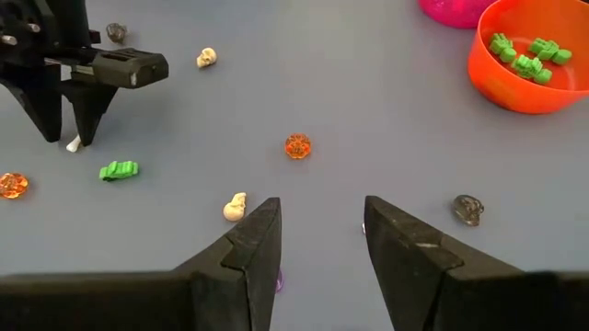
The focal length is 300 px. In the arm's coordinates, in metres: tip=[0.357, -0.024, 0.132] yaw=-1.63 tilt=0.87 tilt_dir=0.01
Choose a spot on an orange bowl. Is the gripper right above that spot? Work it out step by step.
Orange bowl: at (550, 19)
Spot straight below the gripper: (320, 274)
Error right in the image: about 0.231 m
Error up in the image: about 0.227 m
Image right, in the arm's axes = (cos(yaw), sin(yaw)) = (cos(-1.63), sin(-1.63)) = (-0.059, -0.998)
Image up, in the arm's axes = (-sin(yaw), cos(yaw)) = (0.998, -0.059)
Move = error right * image right + error up * image up = 0.231 * (-0.059, -0.998) + 0.227 * (0.998, -0.059) = (0.213, -0.244) m
New position = tip + move = (0.357, -0.024) + (0.213, -0.244) = (0.570, -0.268) m
Distance to move = sqrt(0.213^2 + (-0.244)^2) = 0.324 m
Lined up (within 0.02 m)? 0.324 >= 0.02, so no
